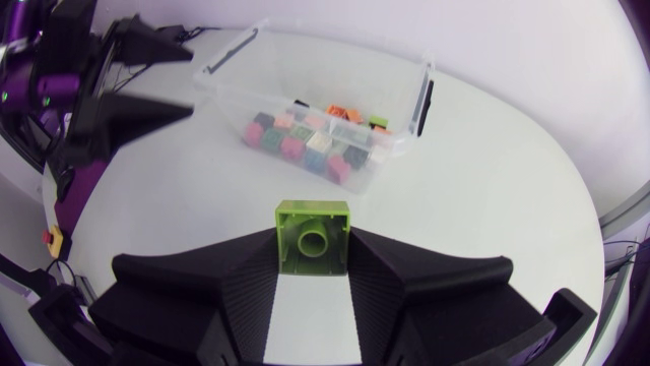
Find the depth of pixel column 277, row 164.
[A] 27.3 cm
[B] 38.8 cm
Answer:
B
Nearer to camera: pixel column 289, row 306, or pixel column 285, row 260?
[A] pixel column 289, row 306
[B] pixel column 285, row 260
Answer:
B
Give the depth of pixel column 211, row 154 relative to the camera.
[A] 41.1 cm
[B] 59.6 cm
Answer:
A
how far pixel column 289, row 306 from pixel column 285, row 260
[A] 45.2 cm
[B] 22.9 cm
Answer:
B
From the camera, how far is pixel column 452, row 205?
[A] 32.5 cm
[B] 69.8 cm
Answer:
A
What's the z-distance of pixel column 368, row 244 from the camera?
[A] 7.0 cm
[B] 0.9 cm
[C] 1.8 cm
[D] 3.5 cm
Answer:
A
